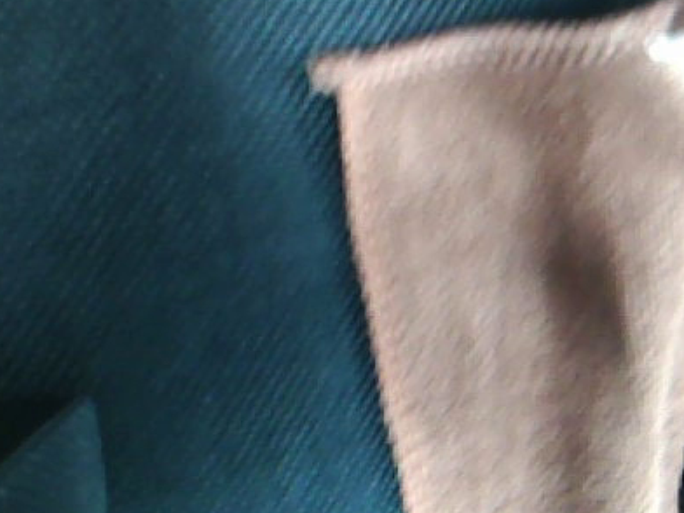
- point-to-point distance the surface at (674, 482)–the surface at (447, 295): 6.6 cm.
- point-to-point distance the surface at (384, 288)–the surface at (630, 260): 4.6 cm.
- point-to-point distance the surface at (557, 309)–the surface at (126, 121): 7.6 cm.
- the surface at (489, 339) depth estimate: 13.9 cm.
- the surface at (630, 260) depth value: 14.7 cm.
- proximity winner the surface at (674, 482) vs the surface at (447, 295): The surface at (447, 295).
